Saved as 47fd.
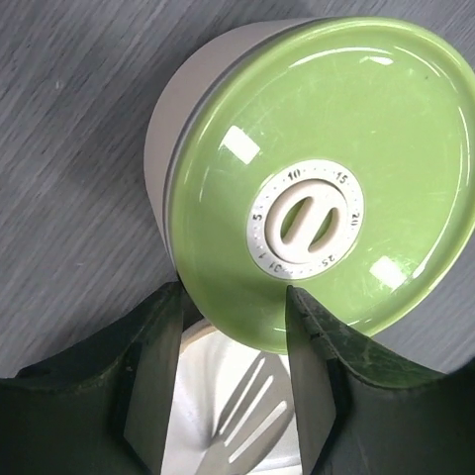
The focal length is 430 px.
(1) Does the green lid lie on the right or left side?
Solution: Right.
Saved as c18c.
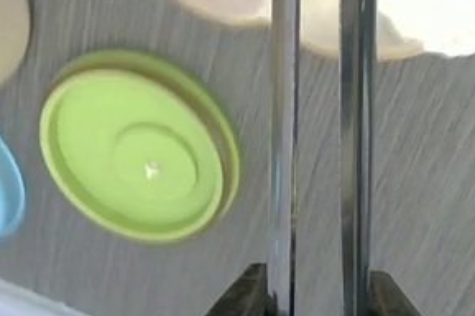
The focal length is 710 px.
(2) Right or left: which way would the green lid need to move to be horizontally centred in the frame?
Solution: Right.
